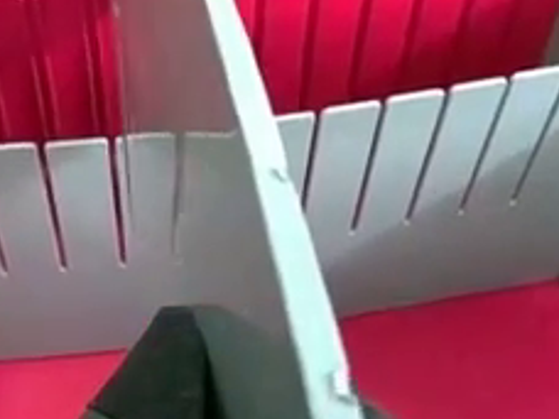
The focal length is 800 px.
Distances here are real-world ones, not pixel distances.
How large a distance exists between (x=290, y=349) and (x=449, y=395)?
0.33 m

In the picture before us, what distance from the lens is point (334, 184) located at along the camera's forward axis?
0.34m

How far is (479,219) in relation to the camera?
379 mm

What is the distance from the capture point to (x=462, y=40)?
0.41 meters

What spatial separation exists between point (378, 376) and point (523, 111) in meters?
0.14

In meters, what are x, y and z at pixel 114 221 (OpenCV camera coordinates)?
(-0.068, 0.005, 0.321)

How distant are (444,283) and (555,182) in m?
0.07

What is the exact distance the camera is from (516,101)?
0.34 meters

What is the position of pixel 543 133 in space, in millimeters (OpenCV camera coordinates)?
(105, -31, 352)

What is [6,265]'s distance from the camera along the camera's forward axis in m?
0.33

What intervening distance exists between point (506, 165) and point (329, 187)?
7.6 centimetres

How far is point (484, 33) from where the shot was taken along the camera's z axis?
0.41 meters

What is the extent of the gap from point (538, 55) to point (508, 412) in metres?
0.17

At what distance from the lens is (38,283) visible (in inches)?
13.27

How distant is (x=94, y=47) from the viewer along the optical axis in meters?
0.34

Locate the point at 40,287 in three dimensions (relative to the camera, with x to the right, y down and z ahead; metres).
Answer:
(-0.105, 0.035, 0.339)

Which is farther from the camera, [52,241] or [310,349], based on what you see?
[52,241]

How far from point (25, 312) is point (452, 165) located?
0.20 meters

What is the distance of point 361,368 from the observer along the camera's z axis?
0.39 meters

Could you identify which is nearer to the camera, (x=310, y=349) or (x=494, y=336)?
(x=310, y=349)
